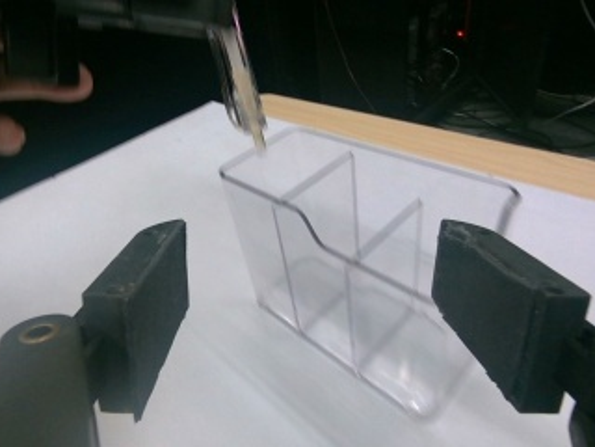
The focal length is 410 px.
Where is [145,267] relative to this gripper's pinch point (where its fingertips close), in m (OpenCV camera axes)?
(-0.030, 0.002, -0.039)

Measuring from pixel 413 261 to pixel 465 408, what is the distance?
2.92 inches

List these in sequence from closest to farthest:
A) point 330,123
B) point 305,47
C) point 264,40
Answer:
point 330,123
point 264,40
point 305,47

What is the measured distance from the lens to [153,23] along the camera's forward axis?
0.528ft

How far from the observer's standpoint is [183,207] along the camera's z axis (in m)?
0.376

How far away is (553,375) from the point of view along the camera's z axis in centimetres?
7.2

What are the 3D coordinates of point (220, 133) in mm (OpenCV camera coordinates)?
(-97, -113, 502)

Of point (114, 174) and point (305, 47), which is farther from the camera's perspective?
point (305, 47)

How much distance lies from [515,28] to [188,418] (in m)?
1.746

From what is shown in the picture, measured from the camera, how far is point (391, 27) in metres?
1.445

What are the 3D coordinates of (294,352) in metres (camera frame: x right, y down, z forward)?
(-0.002, 0.075, 0.236)

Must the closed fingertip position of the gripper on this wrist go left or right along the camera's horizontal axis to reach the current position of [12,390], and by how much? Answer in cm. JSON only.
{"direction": "left", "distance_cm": 3.9}

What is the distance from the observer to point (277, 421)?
8.02 inches

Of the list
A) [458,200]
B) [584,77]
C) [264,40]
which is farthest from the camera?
[584,77]

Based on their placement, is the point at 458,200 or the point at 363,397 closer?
the point at 458,200

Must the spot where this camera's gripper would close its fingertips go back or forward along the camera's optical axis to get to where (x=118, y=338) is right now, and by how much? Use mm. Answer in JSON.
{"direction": "back", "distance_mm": 48}

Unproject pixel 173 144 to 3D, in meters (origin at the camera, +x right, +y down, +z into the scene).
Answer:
(-0.154, -0.098, 0.493)

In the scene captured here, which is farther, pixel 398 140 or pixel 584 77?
pixel 584 77

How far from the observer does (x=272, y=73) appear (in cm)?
144.6

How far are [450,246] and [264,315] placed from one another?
18.3cm

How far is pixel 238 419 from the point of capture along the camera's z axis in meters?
0.207

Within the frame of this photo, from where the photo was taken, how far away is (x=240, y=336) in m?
0.249

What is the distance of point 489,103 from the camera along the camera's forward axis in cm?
188.8

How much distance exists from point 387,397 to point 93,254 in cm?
26.2

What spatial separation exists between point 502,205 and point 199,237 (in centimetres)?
23.8

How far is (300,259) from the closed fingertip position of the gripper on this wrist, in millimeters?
78

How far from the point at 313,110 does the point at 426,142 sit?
7.13 inches
